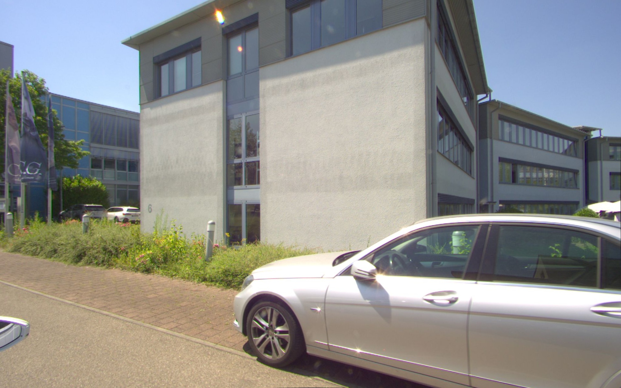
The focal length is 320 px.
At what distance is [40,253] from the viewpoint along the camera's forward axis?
918 cm

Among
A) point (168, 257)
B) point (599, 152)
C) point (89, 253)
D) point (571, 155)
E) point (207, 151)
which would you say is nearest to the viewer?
point (168, 257)

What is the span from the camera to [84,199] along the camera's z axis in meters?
28.5

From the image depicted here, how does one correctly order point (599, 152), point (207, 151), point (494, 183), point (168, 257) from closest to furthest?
point (168, 257), point (207, 151), point (494, 183), point (599, 152)

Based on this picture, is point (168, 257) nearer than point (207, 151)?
Yes

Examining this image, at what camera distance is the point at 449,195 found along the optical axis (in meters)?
11.5

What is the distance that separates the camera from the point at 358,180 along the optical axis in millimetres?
9401

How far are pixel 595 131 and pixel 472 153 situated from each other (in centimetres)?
2762

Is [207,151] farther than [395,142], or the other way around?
[207,151]

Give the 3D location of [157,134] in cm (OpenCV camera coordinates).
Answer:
(-717, -294, 1480)

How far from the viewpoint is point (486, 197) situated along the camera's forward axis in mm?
23476

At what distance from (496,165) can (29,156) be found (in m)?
27.6

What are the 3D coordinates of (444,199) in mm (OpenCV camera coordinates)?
(4452, 5, 10590)

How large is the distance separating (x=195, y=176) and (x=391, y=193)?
27.6ft

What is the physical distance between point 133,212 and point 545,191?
118 feet

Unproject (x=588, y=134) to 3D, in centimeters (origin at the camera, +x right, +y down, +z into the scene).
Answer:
(2922, -662, 3339)

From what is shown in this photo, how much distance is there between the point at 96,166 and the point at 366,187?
113ft

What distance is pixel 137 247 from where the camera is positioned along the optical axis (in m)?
7.05

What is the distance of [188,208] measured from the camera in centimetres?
1354

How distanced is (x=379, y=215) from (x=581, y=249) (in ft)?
23.4

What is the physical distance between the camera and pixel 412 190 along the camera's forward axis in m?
8.53

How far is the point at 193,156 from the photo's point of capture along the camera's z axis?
13.4 meters

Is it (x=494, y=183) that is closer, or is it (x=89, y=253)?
(x=89, y=253)
